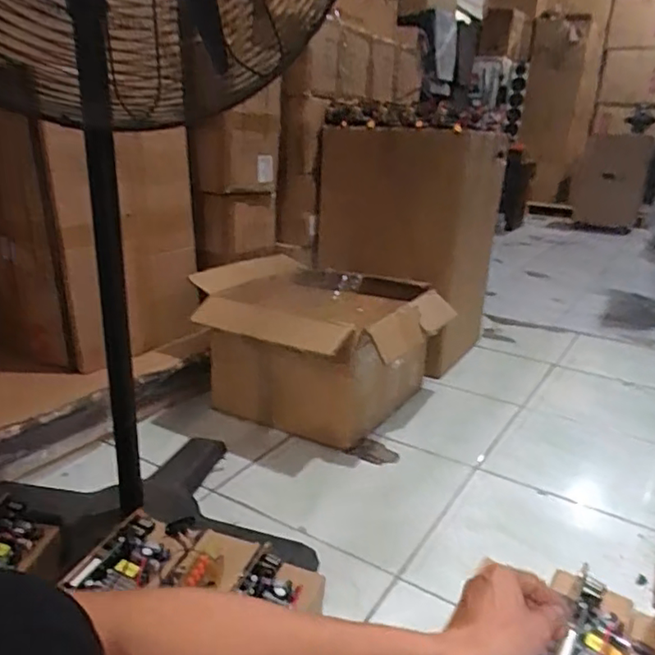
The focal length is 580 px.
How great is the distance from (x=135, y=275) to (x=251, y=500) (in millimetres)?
654

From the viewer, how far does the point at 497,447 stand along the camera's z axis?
1.331 metres

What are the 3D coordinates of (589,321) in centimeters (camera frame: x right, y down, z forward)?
(103.9, -2.4, 233.3)

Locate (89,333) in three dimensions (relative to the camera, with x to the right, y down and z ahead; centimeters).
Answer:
(-52.0, 1.4, 126.4)

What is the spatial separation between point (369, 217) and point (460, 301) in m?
0.395

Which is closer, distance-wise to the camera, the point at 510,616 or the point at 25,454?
the point at 510,616

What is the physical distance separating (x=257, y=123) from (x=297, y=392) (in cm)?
68.5

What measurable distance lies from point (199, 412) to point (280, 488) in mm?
355

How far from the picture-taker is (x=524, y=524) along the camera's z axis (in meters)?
1.083

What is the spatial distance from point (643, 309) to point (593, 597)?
6.583 ft

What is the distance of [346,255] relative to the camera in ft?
5.933

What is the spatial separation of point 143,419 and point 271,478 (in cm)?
34.4

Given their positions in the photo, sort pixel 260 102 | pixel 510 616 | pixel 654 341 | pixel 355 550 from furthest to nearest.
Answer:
pixel 654 341 → pixel 260 102 → pixel 355 550 → pixel 510 616

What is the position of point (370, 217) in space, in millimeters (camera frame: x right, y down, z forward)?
(128, -329, 1750)

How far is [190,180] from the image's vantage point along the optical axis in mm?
1478

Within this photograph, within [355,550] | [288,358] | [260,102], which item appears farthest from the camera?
[260,102]

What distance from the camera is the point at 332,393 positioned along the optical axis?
1.306 meters

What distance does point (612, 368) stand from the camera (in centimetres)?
184.6

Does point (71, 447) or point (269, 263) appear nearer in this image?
point (71, 447)

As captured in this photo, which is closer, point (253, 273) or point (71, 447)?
point (71, 447)

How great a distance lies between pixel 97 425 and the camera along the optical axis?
3.955 feet

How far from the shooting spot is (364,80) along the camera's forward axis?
1898 mm

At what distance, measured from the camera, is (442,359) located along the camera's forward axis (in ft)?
5.737
